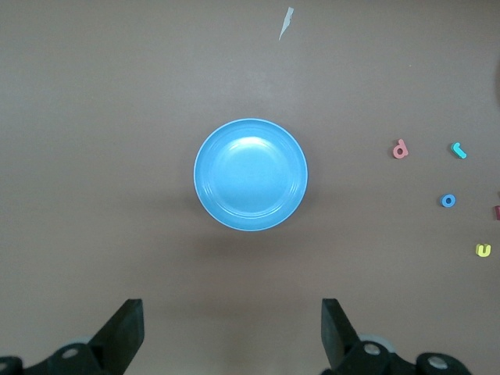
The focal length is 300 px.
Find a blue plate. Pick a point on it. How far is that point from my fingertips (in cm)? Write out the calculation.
Where the fingertips would meet: pixel (233, 305), depth ≈ 16.4 cm
Blue plate: pixel (251, 166), depth ≈ 54.4 cm
Ahead = object depth − fingertip depth = 54.4 − 16.4 = 38.0 cm
Right of the fingertips ≈ 0.8 cm
Down from the fingertips ≈ -10.7 cm
Straight-line distance = √(ahead² + right² + down²) = √(38.0² + 0.8² + (-10.7)²) = 39.5 cm
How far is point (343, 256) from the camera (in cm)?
58.4
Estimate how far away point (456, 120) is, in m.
0.542
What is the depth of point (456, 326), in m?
0.616
